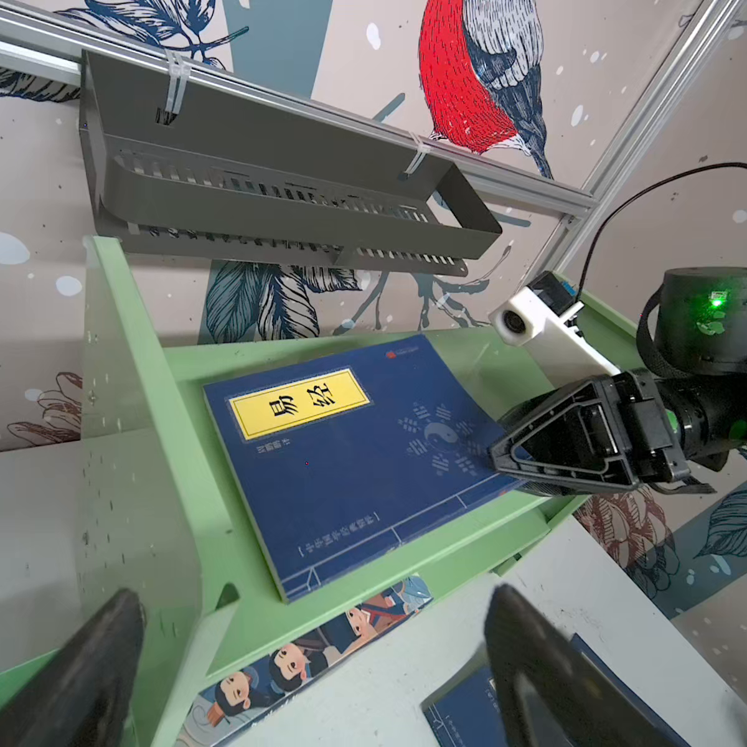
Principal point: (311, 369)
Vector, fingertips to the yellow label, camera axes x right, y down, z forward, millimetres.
(-15, -25, 180)
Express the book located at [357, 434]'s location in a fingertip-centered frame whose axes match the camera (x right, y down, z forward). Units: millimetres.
(31, -8, 179)
